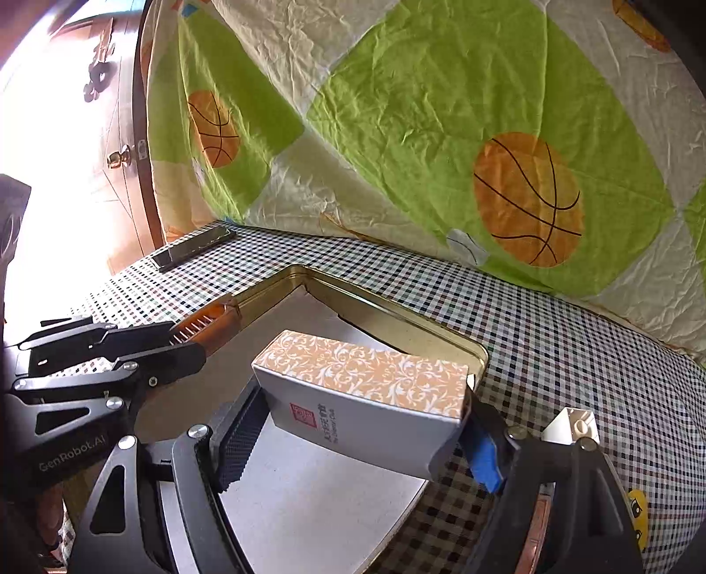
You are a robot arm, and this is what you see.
Depth estimate for the box at (362, 398), please.
About 3.2 inches
Depth estimate for point (181, 360), please.
About 4.6 inches
Depth estimate for point (445, 273), please.
About 14.1 inches
Depth estimate for point (335, 521), please.
About 4.8 inches
Depth estimate for point (194, 242), please.
About 16.5 inches
Depth estimate for point (195, 227), please.
About 22.3 inches
Depth reading at point (560, 392)?
About 7.8 inches
What distance separates point (183, 387) from the camera?
About 7.2 inches
